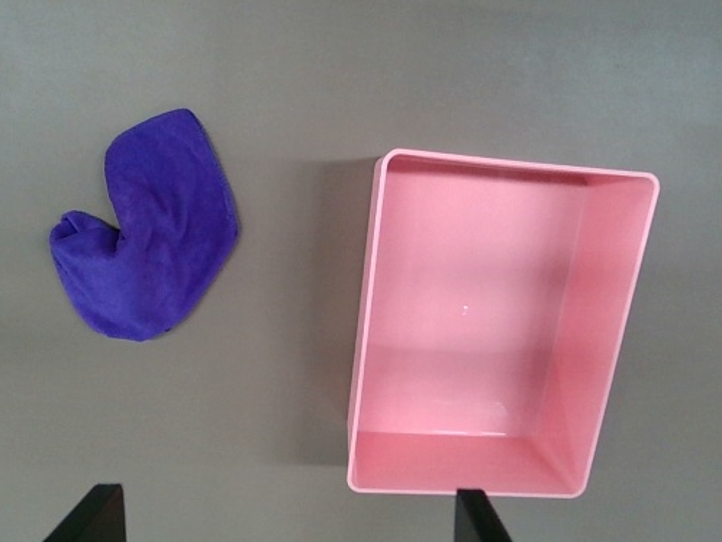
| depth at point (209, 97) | 522 millimetres |
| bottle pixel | Not visible |
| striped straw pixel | Striped straw not found |
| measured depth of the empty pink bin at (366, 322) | 495 millimetres |
